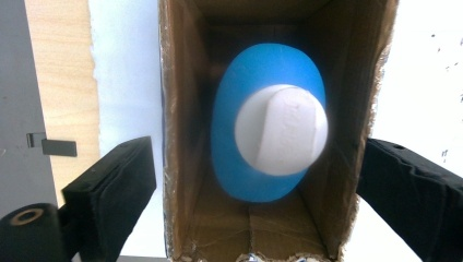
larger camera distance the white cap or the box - The box.
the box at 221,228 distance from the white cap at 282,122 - 11.1 cm.
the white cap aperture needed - 3.0 cm.
